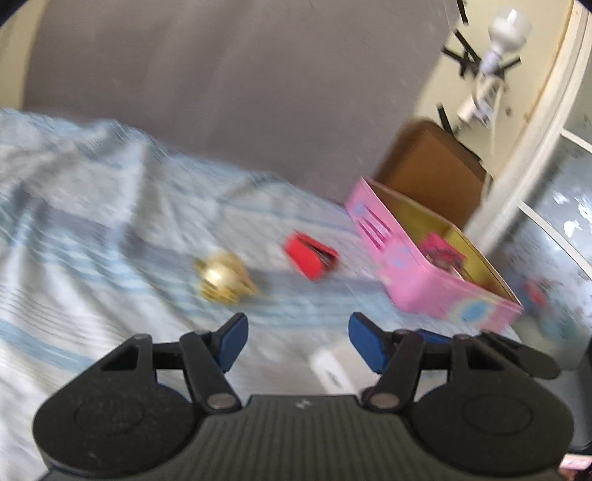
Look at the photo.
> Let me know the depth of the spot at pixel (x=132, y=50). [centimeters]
29.0 centimetres.
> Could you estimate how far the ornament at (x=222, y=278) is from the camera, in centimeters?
20.0 centimetres.
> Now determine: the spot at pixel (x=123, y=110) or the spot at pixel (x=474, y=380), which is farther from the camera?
The spot at pixel (x=123, y=110).
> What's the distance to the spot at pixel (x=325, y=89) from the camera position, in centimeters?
41.9 centimetres.
